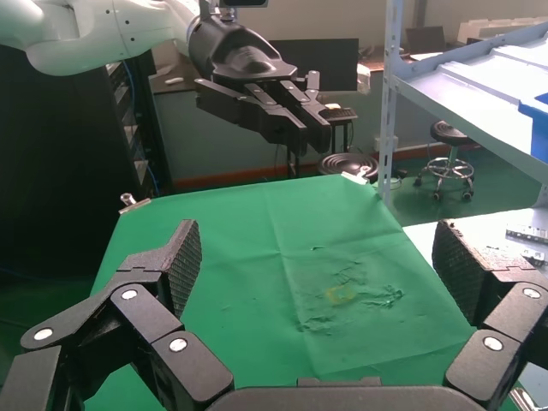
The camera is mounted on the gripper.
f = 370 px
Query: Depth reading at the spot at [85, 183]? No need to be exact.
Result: 1.7 m
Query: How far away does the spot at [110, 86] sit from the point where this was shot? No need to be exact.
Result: 1.5 m
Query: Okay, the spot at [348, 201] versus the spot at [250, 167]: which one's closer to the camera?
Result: The spot at [348, 201]
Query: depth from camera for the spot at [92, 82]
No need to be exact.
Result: 1.5 m
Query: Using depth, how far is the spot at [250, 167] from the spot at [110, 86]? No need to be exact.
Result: 1.1 m
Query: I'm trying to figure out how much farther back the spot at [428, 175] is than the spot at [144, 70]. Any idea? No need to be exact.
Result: 0.5 m
